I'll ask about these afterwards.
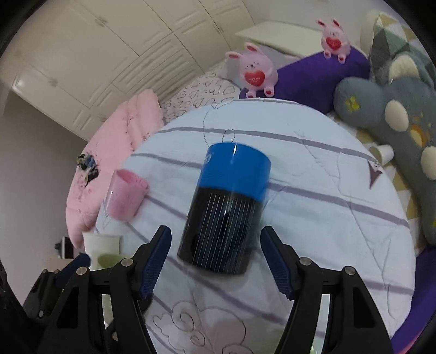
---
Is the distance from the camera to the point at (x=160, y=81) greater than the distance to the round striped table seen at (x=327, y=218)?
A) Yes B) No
A) Yes
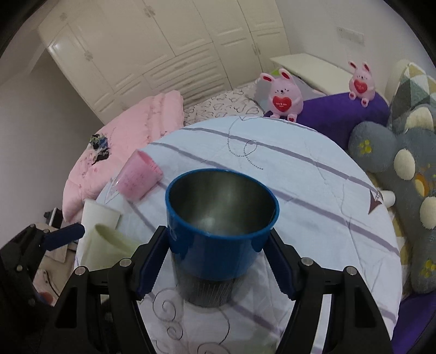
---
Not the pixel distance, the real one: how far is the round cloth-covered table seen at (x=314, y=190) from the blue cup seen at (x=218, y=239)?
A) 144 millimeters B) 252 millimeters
A) 144 millimeters
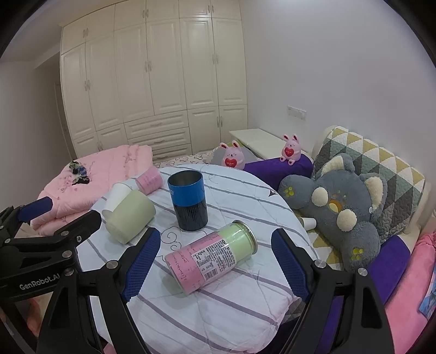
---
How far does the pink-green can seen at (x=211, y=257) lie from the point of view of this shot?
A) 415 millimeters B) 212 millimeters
B) 212 millimeters
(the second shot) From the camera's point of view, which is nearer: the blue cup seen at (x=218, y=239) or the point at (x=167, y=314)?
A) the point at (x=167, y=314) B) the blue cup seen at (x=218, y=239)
B) the blue cup seen at (x=218, y=239)
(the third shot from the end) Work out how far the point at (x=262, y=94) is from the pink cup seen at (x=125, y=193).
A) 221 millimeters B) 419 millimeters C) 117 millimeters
B) 419 millimeters
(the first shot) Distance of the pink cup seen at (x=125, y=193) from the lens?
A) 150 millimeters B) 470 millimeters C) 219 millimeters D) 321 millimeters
C) 219 millimeters
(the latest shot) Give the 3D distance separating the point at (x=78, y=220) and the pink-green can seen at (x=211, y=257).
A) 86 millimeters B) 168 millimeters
B) 168 millimeters
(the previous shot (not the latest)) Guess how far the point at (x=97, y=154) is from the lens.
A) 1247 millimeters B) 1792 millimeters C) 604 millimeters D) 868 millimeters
D) 868 millimeters
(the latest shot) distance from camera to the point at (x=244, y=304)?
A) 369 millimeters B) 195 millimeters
B) 195 millimeters
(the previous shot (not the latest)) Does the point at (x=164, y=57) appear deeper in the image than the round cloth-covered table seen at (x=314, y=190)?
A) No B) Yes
B) Yes
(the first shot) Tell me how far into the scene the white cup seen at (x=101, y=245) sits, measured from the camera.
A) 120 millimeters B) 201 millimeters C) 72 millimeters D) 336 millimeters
B) 201 millimeters
